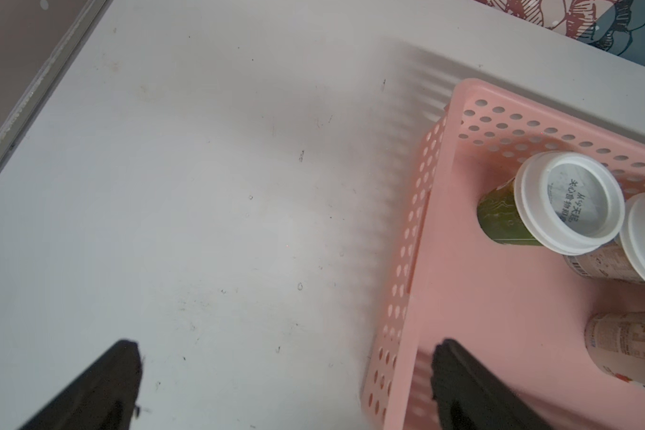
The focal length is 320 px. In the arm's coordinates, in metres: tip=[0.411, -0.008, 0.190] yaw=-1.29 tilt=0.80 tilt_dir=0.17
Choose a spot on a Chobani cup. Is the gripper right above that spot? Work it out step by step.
Chobani cup: at (556, 208)
Going straight down, the gripper lands at: (264, 308)
Offset right in the image ≈ 0.209 m
Offset up in the image ≈ 0.066 m
Image right, in the arm's axes = (cos(yaw), sin(yaw)) = (cos(-1.29), sin(-1.29)) = (0.277, -0.961)
Image up, in the arm's axes = (-sin(yaw), cos(yaw)) = (0.961, 0.277)
Move = offset right · image right + offset up · image up = 0.209 · (0.277, -0.961) + 0.066 · (0.961, 0.277) = (0.121, -0.183) m
Goal = tip + move = (0.411, -0.008) + (0.121, -0.183) = (0.532, -0.191) m
Distance to move = √(0.121² + (-0.183)²) = 0.219 m
Lined up (within 0.02 m)? 0.219 ≥ 0.02, so no
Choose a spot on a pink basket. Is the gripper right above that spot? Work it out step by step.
Pink basket: at (489, 294)
Going straight down, the gripper lands at: (264, 308)
Offset right in the image ≈ 0.199 m
Offset up in the image ≈ 0.007 m
Image right, in the arm's axes = (cos(yaw), sin(yaw)) = (cos(-1.29), sin(-1.29)) = (0.277, -0.961)
Image up, in the arm's axes = (-sin(yaw), cos(yaw)) = (0.961, 0.277)
Move = offset right · image right + offset up · image up = 0.199 · (0.277, -0.961) + 0.007 · (0.961, 0.277) = (0.062, -0.189) m
Goal = tip + move = (0.411, -0.008) + (0.062, -0.189) = (0.473, -0.197) m
Distance to move = √(0.062² + (-0.189)²) = 0.199 m
Lined up (within 0.02 m)? 0.199 ≥ 0.02, so no
